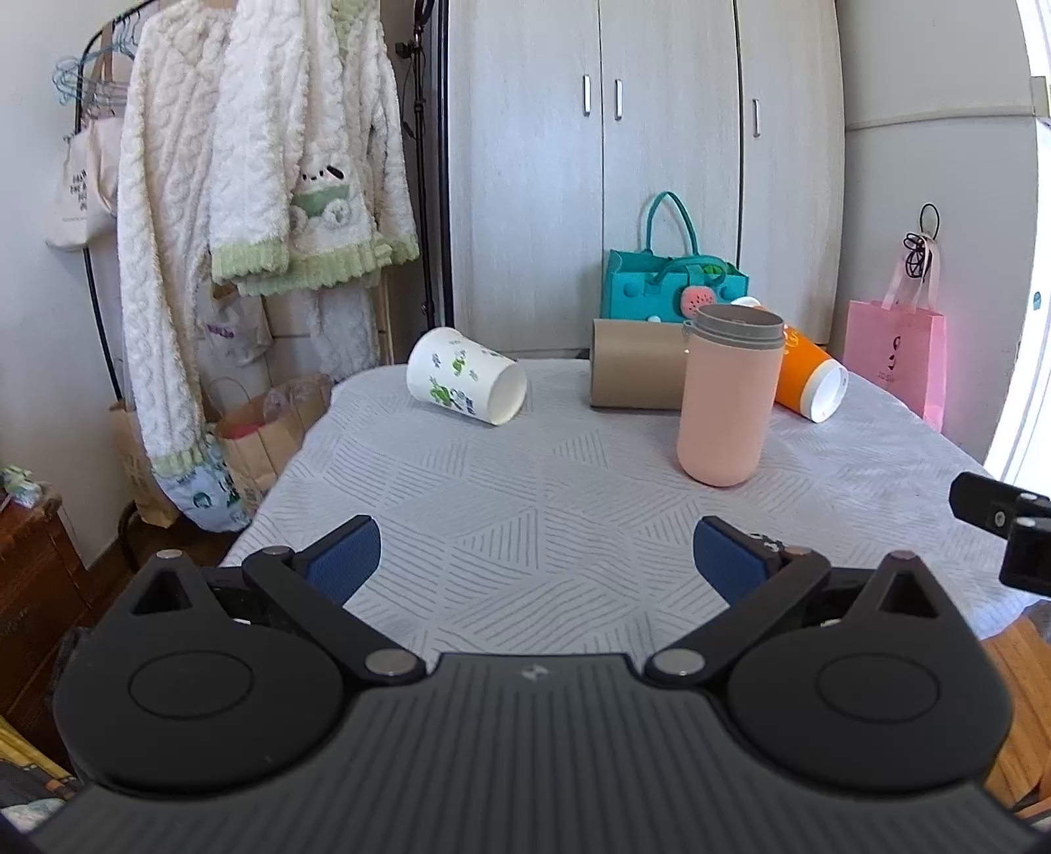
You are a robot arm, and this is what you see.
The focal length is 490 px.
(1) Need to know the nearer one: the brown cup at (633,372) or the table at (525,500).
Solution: The table.
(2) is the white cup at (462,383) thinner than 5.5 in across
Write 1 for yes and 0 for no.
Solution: 1
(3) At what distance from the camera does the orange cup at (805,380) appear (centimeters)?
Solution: 38.7 cm.
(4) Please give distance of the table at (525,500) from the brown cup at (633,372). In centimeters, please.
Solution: 15.1 cm.
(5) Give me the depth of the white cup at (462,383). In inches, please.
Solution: 14.9 in.
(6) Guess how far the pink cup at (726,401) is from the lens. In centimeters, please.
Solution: 28.3 cm.
